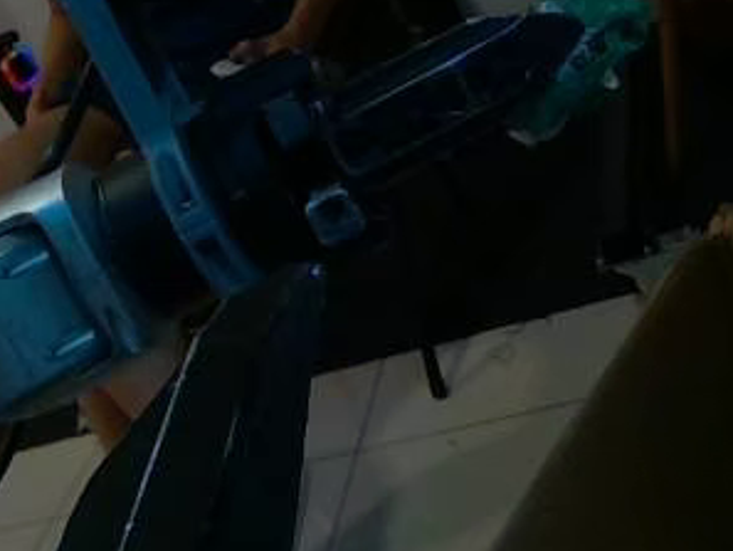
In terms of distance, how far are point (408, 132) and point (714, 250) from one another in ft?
0.85

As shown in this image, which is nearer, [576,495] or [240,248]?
[240,248]

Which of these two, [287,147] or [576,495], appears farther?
[576,495]

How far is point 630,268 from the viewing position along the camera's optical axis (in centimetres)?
111.0

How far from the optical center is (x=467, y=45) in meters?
0.24

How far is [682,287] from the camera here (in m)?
0.44

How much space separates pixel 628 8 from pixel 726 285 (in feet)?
0.82

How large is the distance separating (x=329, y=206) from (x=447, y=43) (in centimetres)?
5.1

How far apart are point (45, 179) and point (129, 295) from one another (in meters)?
0.04

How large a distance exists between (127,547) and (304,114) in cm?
17.4

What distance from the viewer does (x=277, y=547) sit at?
91 millimetres

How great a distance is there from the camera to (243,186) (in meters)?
0.24

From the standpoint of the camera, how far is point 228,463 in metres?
0.08

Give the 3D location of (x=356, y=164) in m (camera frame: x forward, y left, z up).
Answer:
(0.248, 0.003, 0.028)

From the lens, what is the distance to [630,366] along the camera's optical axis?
42.2 centimetres

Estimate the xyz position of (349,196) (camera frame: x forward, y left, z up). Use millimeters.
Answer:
(247, 4, 20)

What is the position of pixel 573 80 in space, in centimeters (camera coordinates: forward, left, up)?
(25.3, -5.4, 5.1)

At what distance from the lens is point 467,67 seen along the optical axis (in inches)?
9.59

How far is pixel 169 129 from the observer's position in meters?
0.24

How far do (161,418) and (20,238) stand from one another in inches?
7.40
